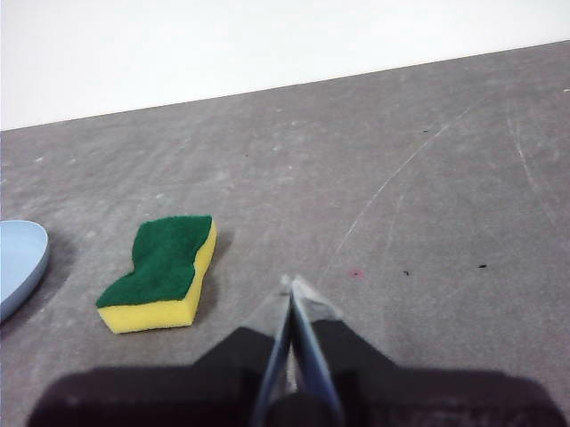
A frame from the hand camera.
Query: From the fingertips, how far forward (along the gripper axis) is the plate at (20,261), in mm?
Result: 230 mm
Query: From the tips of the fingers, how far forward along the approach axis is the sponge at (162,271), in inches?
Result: 5.8 in
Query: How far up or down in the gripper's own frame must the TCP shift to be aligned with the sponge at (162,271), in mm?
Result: Down by 77 mm
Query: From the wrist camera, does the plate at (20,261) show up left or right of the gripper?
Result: Left
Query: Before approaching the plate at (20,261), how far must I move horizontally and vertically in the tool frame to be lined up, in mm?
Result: Left by 261 mm, then down by 113 mm
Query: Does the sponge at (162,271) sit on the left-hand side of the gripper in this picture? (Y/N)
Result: Y
